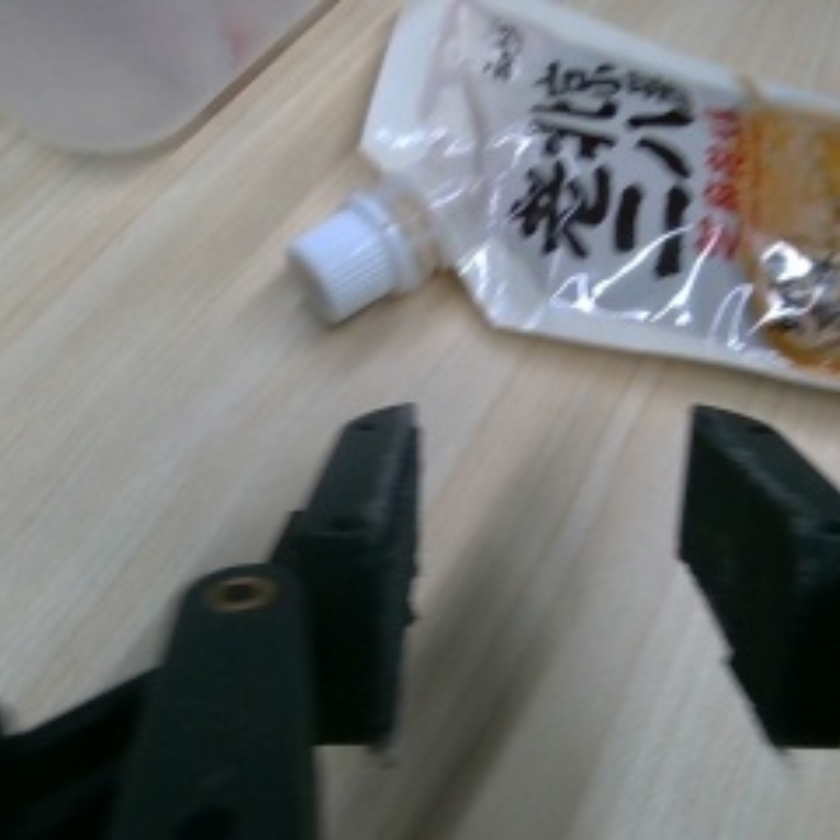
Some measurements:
Input: If a reach ended at the white cap at (355,260) instead of the packet at (673,211), which way must the arm go to fix it, left or right?
Output: right
Input: In an unmirrored copy of the camera image, which side of the white cap at (355,260) would the packet at (673,211) appear on: right or left?
Output: right
